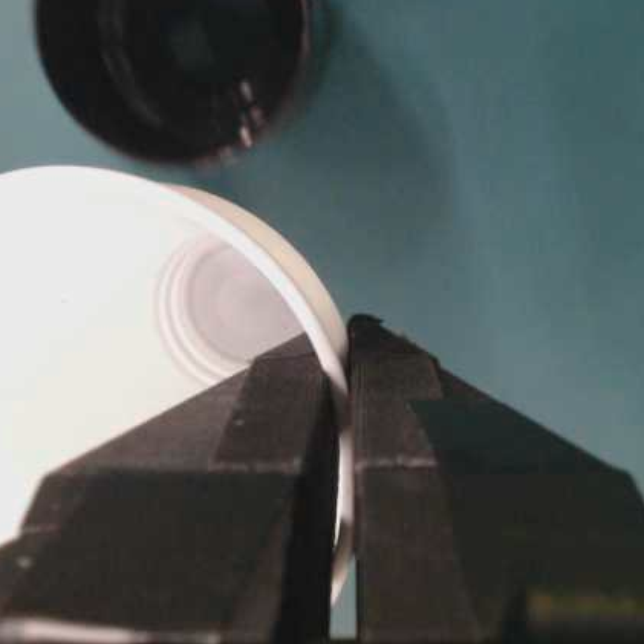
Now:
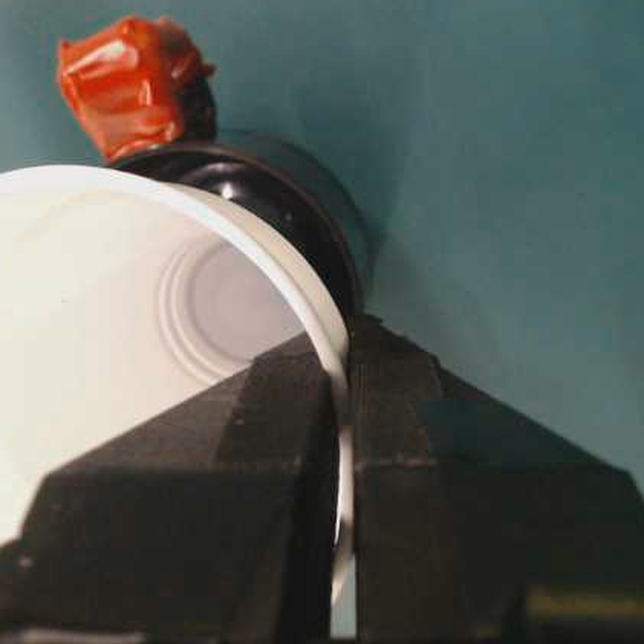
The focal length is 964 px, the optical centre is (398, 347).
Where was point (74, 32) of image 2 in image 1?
out of view
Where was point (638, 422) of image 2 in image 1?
[575, 193]
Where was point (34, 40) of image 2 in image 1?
out of view
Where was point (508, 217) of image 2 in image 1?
[454, 7]
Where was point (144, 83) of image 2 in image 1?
out of view
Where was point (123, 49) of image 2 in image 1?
out of view
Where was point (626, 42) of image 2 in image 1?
out of view
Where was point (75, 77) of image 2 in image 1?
out of view
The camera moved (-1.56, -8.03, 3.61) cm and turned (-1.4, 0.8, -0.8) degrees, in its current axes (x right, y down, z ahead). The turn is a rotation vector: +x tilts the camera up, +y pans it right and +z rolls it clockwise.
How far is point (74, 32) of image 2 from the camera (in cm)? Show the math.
In image 1: out of view, so can't triangulate
Depth ≈ 25.8 cm
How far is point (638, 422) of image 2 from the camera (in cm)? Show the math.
In image 1: (575, 193)
Lens distortion: small
Without the rotation = (575, 193) rotated by (1.4, -0.8, 0.8) degrees = (564, 172)
Parallax in y = 172 - 422 = -250 px
Pixels from centre = 172 - 347 = -175 px
Depth = (focal length × move down - pixels from centre × move ahead) / parallax = (964 × (-8.03) - (-175) × 3.61) / (-250) = (-7740.92 - (-631.75)) / (-250) = -7109.17 / (-250) = 28.4 cm
